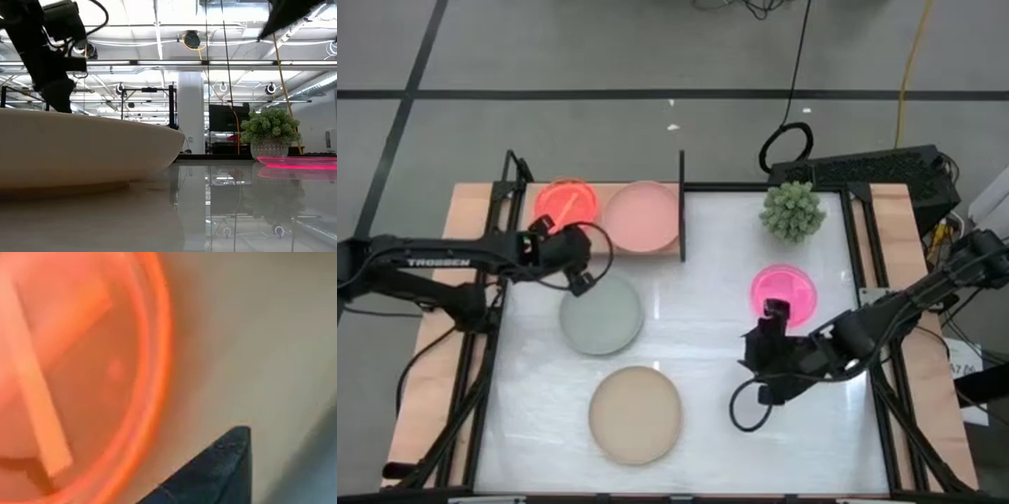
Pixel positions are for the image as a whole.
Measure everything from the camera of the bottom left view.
**point (x=330, y=445) or point (x=293, y=445) nearer to camera
a. point (x=330, y=445) b. point (x=293, y=445)**
b. point (x=293, y=445)

**How far does the orange plate located at (x=18, y=387) lie from the point of view of this shot?
a. 16.9 in b. 9.3 in c. 5.1 in d. 2.8 in**
b. 9.3 in

**If you measured straight from point (x=159, y=306) to the orange plate located at (x=18, y=387) with a ruler, what would you get?
a. 1.5 in b. 3.2 in**
b. 3.2 in

**Say which is more distant from the camera: point (x=159, y=306) or point (x=18, y=360).
a. point (x=159, y=306) b. point (x=18, y=360)**
b. point (x=18, y=360)

